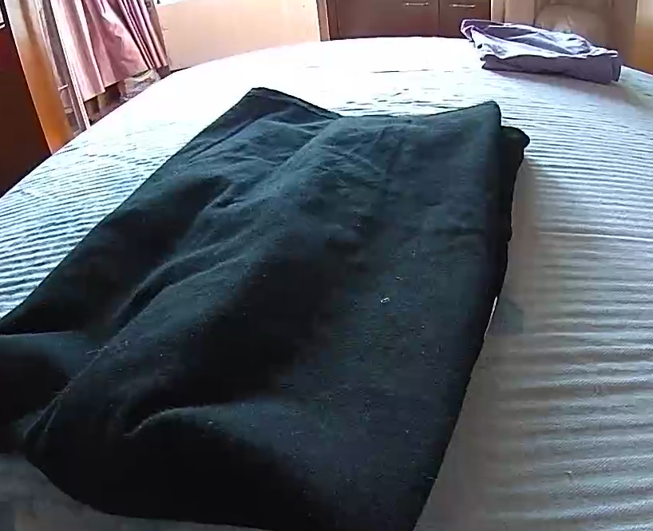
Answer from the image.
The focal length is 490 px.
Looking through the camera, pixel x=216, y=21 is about 3.661 metres away.
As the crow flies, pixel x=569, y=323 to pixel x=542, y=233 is 0.068 metres.
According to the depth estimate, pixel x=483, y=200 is 0.205 metres from the camera.
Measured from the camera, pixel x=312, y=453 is 0.100 metres away.
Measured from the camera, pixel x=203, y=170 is 0.247 metres away.
